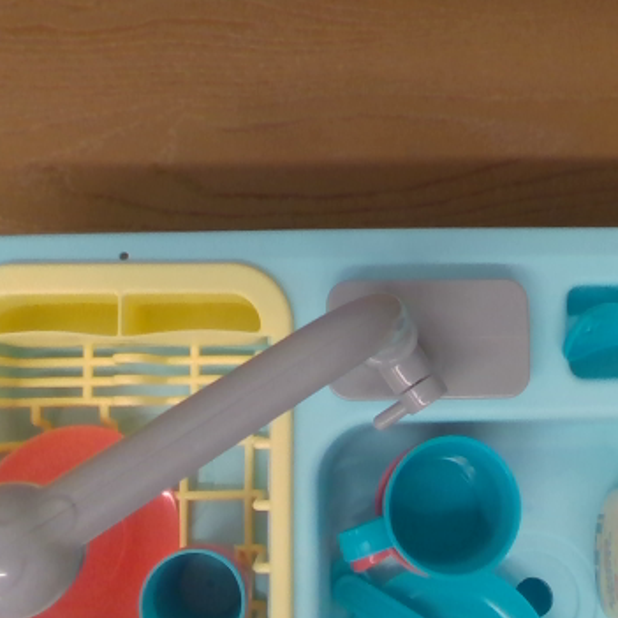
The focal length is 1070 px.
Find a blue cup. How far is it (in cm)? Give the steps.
Location: (449, 500)
Endpoints: (429, 441), (429, 574)
Span in the image = 574 − 441 = 133 px
True span ≈ 5.5 cm
Depth = focal length × true span / span in the image = 1070 × 5.5 / 133 = 44.2 cm
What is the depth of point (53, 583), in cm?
25.5
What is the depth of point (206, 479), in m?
0.51
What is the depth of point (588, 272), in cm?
45.9
